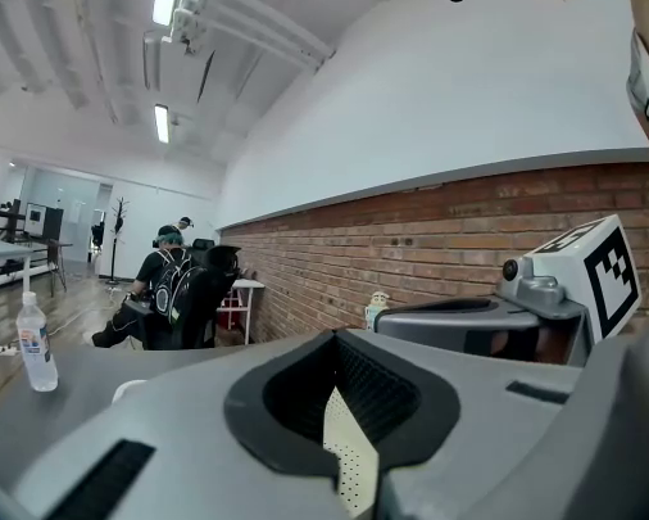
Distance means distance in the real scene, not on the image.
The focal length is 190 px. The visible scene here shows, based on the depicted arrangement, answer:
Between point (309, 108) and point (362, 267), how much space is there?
1371 mm

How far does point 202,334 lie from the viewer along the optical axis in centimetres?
117.7

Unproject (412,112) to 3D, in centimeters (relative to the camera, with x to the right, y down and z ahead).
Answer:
(38.0, -62.7, 64.5)

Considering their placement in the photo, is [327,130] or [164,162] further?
[164,162]

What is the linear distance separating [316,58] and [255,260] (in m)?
2.166

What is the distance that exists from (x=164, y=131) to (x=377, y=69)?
3.582 metres

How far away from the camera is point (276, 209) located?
1553mm

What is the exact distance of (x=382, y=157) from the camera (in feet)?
2.513

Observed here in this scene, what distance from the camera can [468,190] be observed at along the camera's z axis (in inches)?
23.78

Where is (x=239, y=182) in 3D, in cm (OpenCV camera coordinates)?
(-137.7, -120.7, 280.7)

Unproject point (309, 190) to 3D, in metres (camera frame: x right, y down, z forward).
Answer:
(-0.097, -0.444, 1.190)

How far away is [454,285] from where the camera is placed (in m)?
0.648

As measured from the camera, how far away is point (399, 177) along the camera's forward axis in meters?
0.701

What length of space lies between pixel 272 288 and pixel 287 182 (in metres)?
0.962

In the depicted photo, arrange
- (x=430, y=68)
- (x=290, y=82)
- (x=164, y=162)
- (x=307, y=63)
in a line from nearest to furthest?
(x=430, y=68), (x=307, y=63), (x=290, y=82), (x=164, y=162)

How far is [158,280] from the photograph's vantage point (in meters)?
1.139

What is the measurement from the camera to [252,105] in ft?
7.421

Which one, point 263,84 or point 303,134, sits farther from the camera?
point 263,84

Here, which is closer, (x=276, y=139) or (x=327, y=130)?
(x=327, y=130)

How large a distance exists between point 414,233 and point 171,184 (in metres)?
5.031

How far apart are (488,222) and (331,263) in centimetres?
83.9

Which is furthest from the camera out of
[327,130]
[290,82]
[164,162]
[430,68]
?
[164,162]

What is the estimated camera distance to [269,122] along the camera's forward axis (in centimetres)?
206.0
